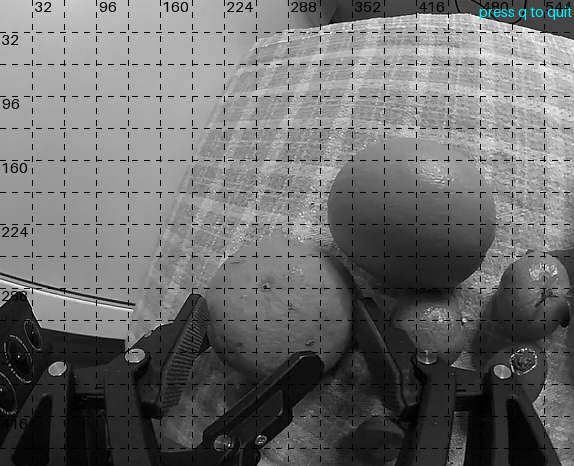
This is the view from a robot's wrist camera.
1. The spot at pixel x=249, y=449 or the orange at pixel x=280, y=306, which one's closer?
spot at pixel x=249, y=449
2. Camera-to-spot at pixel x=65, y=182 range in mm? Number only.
186
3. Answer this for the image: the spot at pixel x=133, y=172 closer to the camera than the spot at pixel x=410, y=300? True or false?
False.
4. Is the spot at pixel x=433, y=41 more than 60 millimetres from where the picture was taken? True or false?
True.
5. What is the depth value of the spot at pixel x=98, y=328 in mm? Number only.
229
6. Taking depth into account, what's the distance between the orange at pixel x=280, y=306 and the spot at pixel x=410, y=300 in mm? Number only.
51
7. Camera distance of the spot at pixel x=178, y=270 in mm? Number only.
205
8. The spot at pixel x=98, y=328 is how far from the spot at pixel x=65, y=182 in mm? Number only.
149
